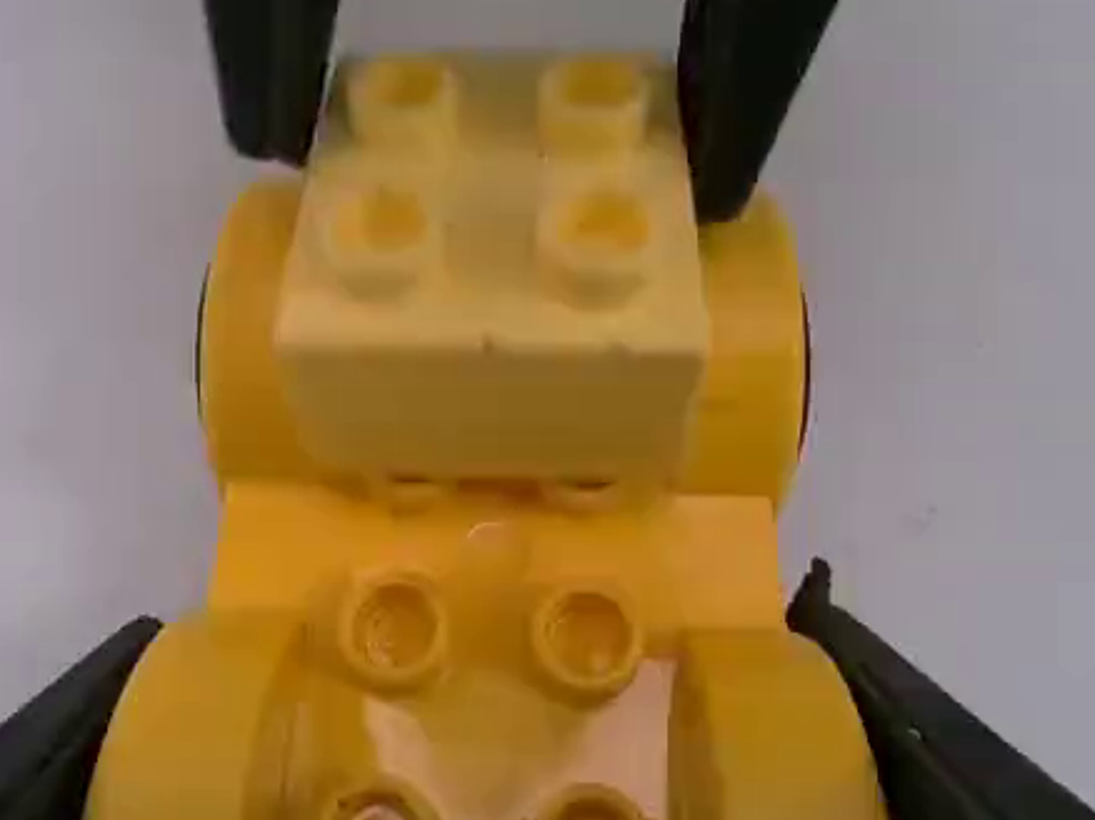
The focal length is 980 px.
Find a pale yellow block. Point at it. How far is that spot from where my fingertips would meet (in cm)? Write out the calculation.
Where the fingertips would meet: pixel (483, 666), depth ≈ 9.5 cm
Pale yellow block: pixel (493, 316), depth ≈ 7.1 cm
Forward = object depth − fingertip depth = 7.1 − 9.5 = -2.4 cm
Right of the fingertips ≈ 0.1 cm
Down from the fingertips ≈ -3.4 cm
Straight-line distance = √(forward² + right² + down²) = √((-2.4)² + 0.1² + (-3.4)²) = 4.2 cm
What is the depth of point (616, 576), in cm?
8.2
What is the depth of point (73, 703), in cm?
7.3
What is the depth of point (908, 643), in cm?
10.4
